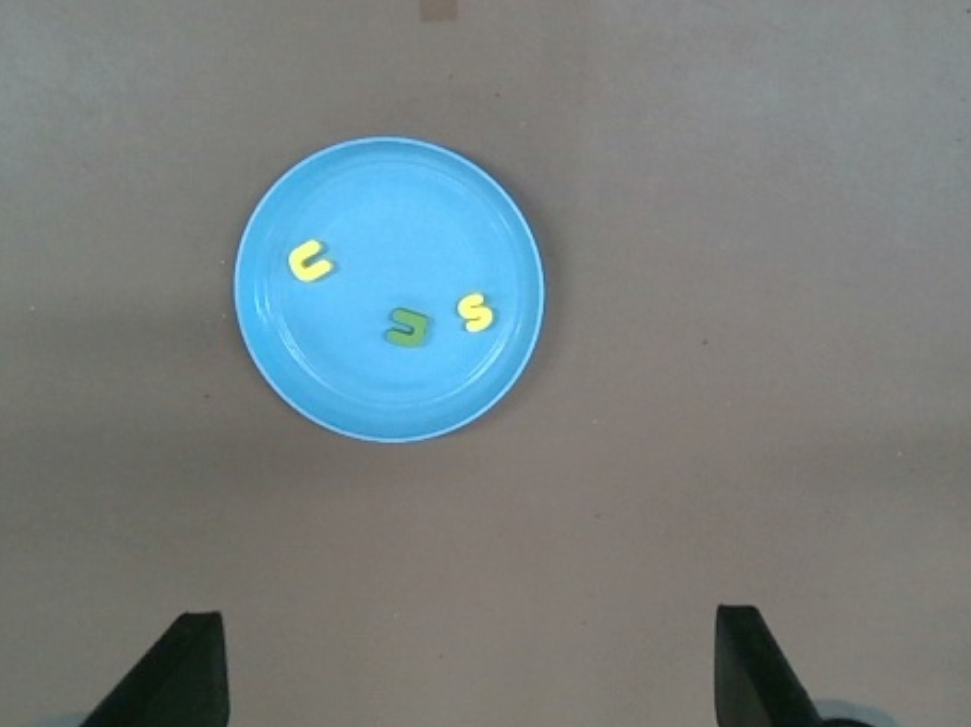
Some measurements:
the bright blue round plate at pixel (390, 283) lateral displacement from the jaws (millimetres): 82 left
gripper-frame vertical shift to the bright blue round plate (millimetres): 49 up
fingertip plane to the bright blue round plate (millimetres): 392
